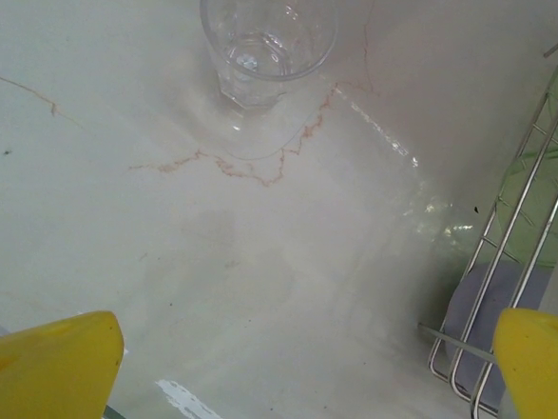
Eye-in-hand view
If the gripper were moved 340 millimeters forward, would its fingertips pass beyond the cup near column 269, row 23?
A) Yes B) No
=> A)
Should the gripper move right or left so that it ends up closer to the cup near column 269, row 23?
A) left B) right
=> A)
